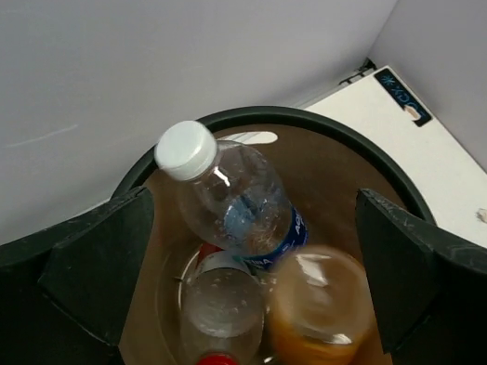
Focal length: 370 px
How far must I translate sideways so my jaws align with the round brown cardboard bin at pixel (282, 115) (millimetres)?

15 millimetres to the right

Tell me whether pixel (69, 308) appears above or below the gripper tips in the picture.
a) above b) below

b)

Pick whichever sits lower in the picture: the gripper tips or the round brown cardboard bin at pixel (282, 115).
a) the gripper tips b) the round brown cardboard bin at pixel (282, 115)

a)

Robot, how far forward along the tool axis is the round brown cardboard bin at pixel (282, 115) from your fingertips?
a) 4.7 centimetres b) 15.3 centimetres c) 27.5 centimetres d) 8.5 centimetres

d)

